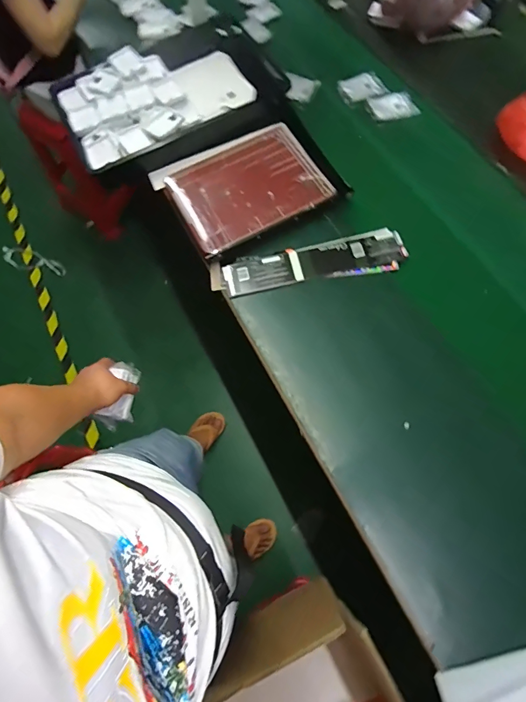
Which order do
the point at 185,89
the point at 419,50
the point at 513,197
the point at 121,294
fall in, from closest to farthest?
the point at 513,197 < the point at 185,89 < the point at 419,50 < the point at 121,294

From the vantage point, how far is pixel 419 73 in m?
1.18

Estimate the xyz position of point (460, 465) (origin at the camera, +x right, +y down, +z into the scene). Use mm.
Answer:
(449, 259, 866)

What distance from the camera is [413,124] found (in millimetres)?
993

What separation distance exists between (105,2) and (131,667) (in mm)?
1739

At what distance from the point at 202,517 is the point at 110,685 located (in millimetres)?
263

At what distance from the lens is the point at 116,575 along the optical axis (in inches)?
10.32

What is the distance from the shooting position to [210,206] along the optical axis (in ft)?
2.84

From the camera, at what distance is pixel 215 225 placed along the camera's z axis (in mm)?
855

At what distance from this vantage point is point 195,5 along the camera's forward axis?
105.1cm

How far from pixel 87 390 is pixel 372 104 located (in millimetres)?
1001

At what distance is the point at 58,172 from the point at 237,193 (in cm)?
148.5

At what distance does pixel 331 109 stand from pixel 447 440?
0.89 meters

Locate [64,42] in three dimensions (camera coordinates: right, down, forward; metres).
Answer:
(-0.609, -0.946, 1.169)

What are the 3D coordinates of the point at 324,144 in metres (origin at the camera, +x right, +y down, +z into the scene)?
(0.153, -0.511, 0.943)

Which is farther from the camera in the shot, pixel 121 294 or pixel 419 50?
pixel 121 294

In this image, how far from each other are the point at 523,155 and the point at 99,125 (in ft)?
3.39

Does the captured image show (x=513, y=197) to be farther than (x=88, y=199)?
No

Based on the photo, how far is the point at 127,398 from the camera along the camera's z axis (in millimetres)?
725

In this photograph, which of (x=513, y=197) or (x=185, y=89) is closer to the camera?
(x=513, y=197)

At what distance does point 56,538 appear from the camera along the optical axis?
0.23 meters

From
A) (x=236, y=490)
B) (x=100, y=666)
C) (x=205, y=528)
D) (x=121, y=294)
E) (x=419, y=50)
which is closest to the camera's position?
(x=100, y=666)

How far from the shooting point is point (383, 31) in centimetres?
115.2
